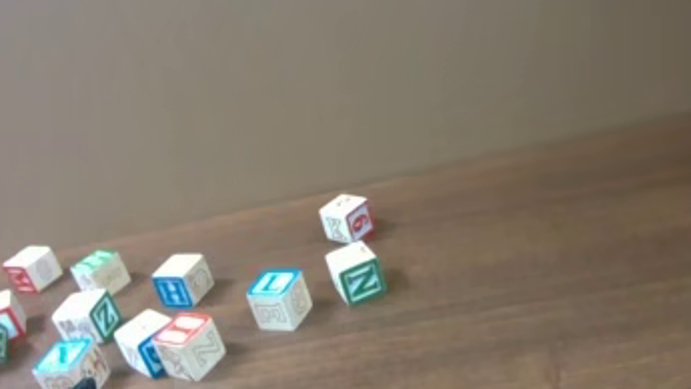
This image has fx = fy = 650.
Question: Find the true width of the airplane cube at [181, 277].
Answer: Approx. 0.043 m

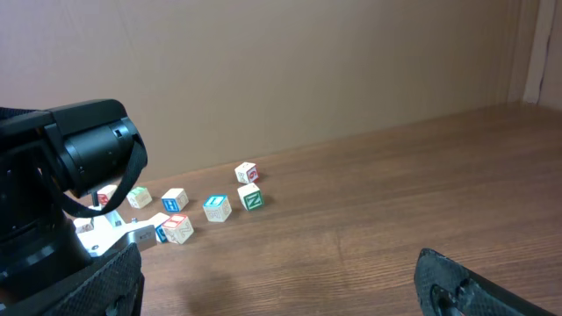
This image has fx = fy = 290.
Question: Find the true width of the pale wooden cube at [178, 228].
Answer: Approx. 0.042 m

